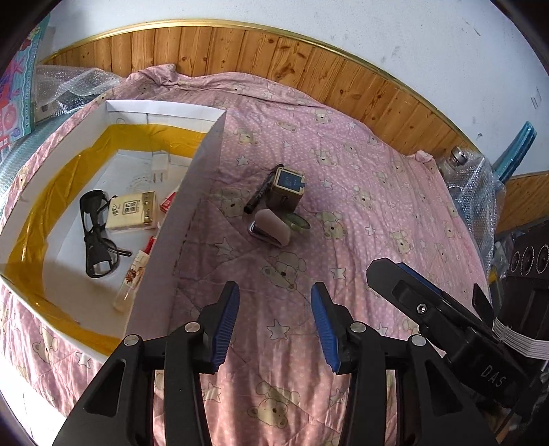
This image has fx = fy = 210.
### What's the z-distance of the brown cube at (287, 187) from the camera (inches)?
12.0in.

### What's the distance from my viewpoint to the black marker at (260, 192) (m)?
0.328m.

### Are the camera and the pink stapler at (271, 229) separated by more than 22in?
Nope.

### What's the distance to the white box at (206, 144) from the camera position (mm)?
212mm.

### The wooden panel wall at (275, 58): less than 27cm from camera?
Nope.

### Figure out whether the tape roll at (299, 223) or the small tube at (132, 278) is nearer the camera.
The small tube.

